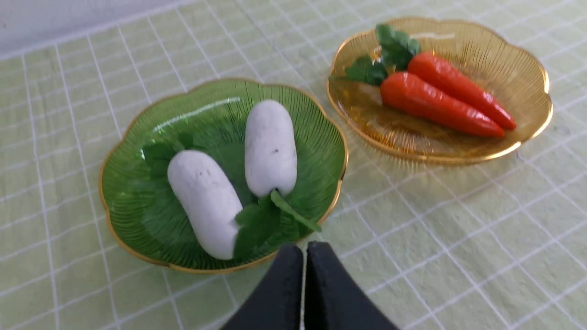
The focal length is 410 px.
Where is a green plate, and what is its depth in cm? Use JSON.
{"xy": [119, 151], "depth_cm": 43.9}
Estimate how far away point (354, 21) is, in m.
0.64
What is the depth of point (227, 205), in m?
0.37
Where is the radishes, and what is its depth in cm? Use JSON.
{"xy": [207, 201], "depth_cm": 36.8}
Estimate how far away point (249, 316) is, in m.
0.08
